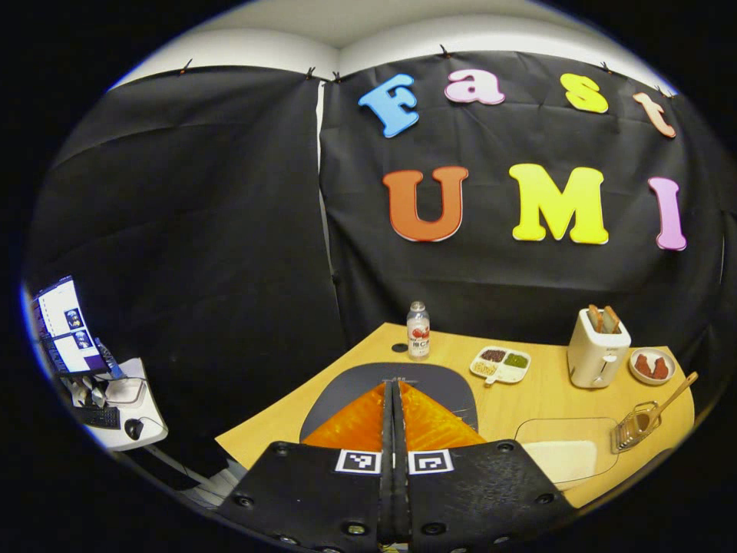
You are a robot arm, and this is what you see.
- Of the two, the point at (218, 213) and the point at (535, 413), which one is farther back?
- The point at (218, 213)
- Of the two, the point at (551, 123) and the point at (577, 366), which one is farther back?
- The point at (551, 123)
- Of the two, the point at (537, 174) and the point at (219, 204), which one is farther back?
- The point at (219, 204)
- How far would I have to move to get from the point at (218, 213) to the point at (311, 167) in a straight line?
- 44.5 cm
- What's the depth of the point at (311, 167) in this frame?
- 92.3 cm
